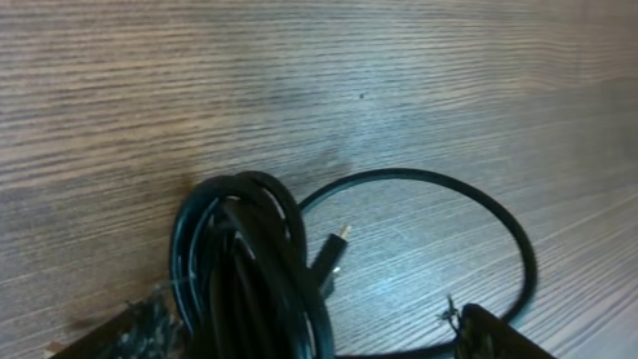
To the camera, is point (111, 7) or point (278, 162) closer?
point (111, 7)

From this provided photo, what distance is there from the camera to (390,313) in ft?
0.845

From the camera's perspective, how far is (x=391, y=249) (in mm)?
248

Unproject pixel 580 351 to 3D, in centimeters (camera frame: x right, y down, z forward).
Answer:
(26.6, 17.5, 42.4)

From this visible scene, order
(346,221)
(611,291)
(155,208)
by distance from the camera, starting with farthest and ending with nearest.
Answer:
(611,291) → (346,221) → (155,208)

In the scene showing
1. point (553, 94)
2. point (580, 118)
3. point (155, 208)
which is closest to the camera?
point (155, 208)

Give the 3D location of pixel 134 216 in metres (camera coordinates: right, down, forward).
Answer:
(-0.073, 0.015, 0.166)

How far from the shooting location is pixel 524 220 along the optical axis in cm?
31.9

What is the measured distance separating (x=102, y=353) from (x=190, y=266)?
8.7 cm

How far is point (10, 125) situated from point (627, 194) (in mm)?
492

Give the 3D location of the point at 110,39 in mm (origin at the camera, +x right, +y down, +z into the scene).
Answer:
(-75, -51, 149)

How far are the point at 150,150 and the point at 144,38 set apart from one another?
0.139 ft

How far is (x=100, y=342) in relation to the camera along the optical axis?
2.75 inches

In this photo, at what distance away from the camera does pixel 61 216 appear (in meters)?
0.152

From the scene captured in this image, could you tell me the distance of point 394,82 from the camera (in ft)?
0.734

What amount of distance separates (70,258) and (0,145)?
1.84 inches

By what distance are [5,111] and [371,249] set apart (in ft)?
0.587

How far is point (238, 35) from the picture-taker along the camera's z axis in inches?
6.85

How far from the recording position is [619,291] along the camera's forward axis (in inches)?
17.62

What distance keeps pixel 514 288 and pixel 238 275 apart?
0.271 meters

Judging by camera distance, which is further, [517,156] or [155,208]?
[517,156]

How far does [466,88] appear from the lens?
25.6cm

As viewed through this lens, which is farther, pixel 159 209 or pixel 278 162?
pixel 278 162
